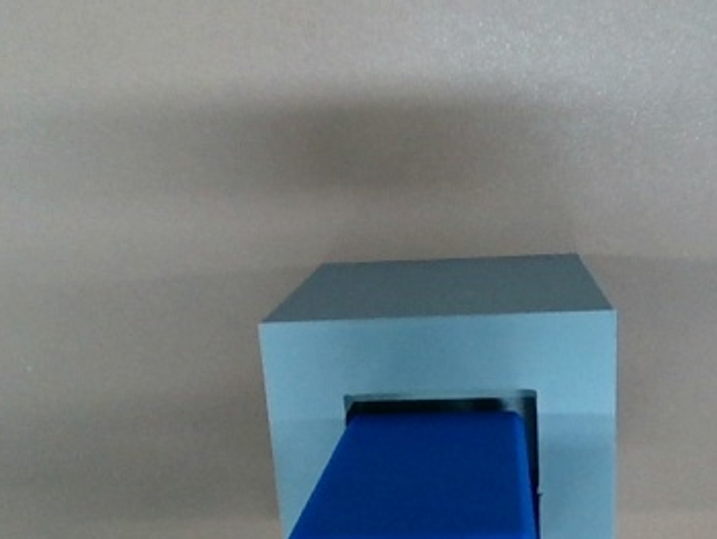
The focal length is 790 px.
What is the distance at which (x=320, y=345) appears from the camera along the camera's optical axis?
20.6cm

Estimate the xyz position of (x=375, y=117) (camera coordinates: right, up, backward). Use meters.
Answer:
(0.007, 0.051, -0.271)

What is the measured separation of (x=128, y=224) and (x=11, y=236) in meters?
0.043

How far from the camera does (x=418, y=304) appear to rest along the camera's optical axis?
0.217 metres

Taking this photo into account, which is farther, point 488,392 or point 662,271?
point 662,271

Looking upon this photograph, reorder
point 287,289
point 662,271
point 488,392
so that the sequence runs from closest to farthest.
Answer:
1. point 488,392
2. point 662,271
3. point 287,289

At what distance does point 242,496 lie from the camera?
306 millimetres

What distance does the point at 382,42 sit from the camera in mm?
266

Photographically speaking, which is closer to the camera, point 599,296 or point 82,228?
point 599,296

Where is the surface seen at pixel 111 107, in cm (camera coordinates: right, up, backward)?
(-8.2, 5.4, -28.4)

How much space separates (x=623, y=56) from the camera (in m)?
0.255

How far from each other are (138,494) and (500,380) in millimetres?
174

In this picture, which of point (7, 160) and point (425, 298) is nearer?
point (425, 298)

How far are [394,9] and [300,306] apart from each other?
0.107 metres

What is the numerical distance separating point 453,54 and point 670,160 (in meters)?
0.081

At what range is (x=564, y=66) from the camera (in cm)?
25.9

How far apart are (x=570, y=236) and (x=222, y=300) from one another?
12.6cm

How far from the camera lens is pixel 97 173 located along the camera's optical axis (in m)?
0.289

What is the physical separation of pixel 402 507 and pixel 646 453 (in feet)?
0.525

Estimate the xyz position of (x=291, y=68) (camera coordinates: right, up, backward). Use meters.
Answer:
(-0.021, 0.066, -0.273)

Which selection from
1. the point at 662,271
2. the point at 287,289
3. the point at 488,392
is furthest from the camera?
the point at 287,289

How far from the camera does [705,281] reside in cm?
26.4

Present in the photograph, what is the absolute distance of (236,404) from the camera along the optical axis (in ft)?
0.980
